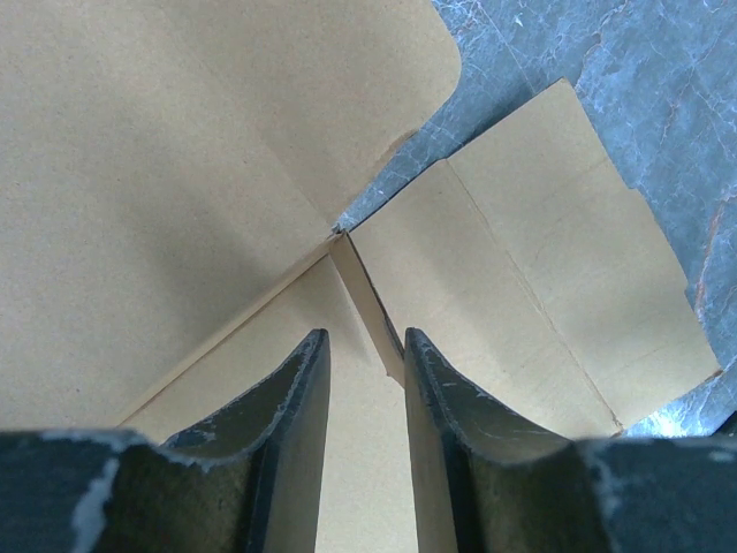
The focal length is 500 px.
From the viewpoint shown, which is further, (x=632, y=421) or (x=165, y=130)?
(x=632, y=421)

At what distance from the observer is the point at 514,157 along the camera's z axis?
225 millimetres

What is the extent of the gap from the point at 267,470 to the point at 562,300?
21.2cm

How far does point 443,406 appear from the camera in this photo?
0.087 metres

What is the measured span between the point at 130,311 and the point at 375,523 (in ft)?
0.469

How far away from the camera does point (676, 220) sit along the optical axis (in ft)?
0.852

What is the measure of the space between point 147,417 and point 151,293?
0.160ft

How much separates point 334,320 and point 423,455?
0.389 ft

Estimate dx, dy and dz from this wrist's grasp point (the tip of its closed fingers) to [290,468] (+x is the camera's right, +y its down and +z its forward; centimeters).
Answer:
(-1.1, 1.0, -7.3)

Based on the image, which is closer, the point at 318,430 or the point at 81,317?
the point at 318,430

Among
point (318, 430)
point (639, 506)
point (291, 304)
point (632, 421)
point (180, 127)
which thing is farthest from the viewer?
point (632, 421)

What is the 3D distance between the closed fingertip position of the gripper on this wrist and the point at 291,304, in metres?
0.063

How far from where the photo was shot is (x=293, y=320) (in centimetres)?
20.5

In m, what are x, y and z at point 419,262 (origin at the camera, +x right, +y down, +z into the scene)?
(0.022, -0.006, 0.218)

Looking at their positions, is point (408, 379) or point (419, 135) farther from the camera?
point (419, 135)

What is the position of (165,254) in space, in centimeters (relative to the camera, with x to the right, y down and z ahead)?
(-7.7, -0.8, 18.8)

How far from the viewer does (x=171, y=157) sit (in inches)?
7.22

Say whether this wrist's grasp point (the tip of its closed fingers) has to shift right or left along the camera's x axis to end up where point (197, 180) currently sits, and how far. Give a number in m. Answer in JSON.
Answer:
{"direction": "left", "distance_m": 0.063}

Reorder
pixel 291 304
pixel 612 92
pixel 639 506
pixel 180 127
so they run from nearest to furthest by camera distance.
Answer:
1. pixel 639 506
2. pixel 180 127
3. pixel 291 304
4. pixel 612 92

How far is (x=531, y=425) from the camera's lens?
0.262 ft

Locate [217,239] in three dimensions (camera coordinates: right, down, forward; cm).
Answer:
(-5.8, -1.4, 19.2)

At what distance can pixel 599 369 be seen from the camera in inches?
10.02

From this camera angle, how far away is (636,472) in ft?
0.101

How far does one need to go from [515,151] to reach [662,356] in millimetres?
135

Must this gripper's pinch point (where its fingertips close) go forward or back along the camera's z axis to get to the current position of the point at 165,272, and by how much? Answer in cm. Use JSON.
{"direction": "forward", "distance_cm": 4.0}

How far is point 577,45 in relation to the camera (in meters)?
0.229

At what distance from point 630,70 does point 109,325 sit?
259 mm
